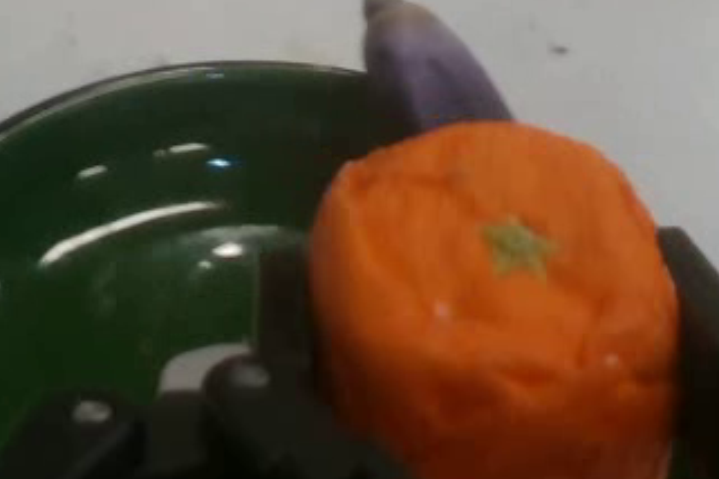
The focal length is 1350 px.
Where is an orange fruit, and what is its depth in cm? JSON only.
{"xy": [496, 307], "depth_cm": 15.8}
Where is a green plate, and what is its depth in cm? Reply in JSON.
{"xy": [32, 307], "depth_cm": 36.5}
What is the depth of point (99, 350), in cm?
36.0
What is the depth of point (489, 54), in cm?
47.9
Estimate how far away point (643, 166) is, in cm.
44.2
